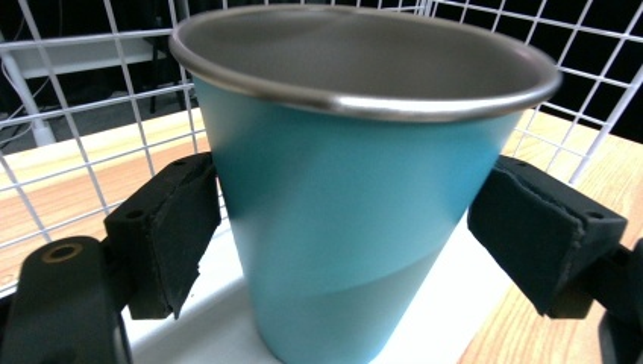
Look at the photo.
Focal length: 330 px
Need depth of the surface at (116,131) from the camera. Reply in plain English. The distance from the camera to the surface at (116,131) is 28.6 cm.
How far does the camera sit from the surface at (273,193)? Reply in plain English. The distance between the lens and the surface at (273,193) is 6.1 cm.
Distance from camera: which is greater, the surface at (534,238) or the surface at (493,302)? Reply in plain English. Of the surface at (534,238) and the surface at (493,302), the one with the larger depth is the surface at (493,302).
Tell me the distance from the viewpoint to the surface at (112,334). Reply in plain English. From where the picture was taken, the surface at (112,334) is about 4.9 cm away.
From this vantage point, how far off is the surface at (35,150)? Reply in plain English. In camera coordinates, the surface at (35,150) has a depth of 25.2 cm.
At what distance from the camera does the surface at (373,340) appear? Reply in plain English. In camera coordinates, the surface at (373,340) has a depth of 11.2 cm.
